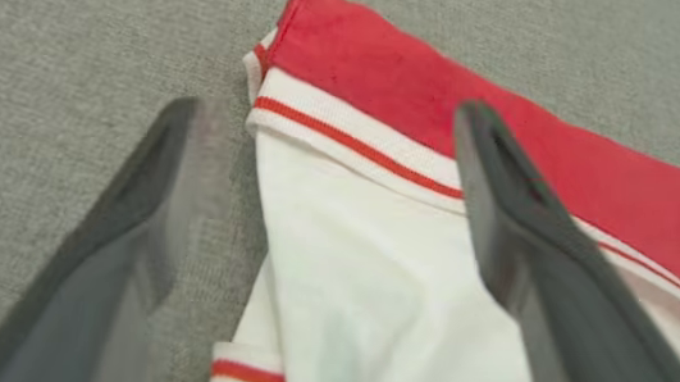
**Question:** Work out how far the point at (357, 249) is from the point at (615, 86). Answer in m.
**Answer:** 0.171 meters

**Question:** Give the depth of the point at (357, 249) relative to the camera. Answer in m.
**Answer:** Roughly 0.172 meters.

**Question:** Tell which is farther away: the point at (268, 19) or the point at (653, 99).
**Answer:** It's the point at (653, 99).

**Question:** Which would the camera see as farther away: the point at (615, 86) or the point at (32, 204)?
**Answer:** The point at (615, 86), it's more distant.

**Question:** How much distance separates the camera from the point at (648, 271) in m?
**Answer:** It's about 0.218 meters away.

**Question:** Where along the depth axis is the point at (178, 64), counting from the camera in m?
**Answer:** The point at (178, 64) sits about 0.194 meters away.

